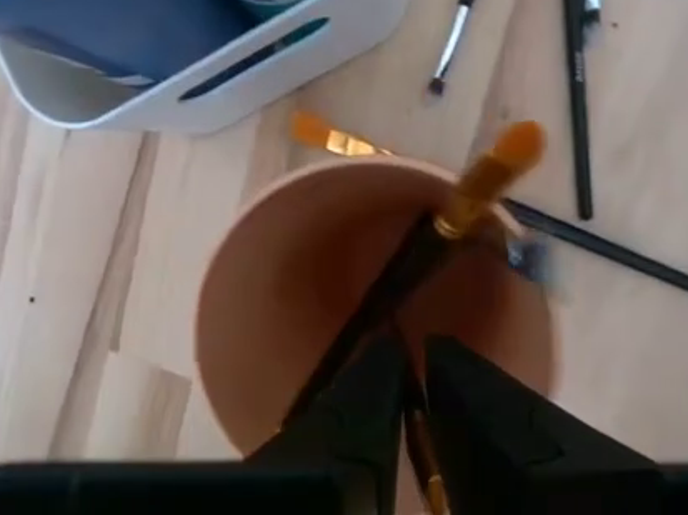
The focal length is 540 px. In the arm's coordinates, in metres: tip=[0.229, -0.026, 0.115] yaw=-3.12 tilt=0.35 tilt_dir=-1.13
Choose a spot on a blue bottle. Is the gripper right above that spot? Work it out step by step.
Blue bottle: at (134, 19)
Where the gripper would land: (433, 302)
Error right in the image ≈ -0.073 m
Error up in the image ≈ 0.082 m
Image right, in the arm's axes = (cos(yaw), sin(yaw)) = (cos(-3.12), sin(-3.12)) = (-1.000, -0.022)
Image up, in the arm's axes = (-sin(yaw), cos(yaw)) = (0.022, -1.000)
Move = error right × image right + error up × image up = -0.073 × (-1.000, -0.022) + 0.082 × (0.022, -1.000) = (0.075, -0.080) m
Goal = tip + move = (0.229, -0.026) + (0.075, -0.080) = (0.304, -0.106) m
Length of the move = √(0.075² + (-0.080)²) = 0.110 m
Lined up (within 0.02 m)? 0.110 ≥ 0.02, so no
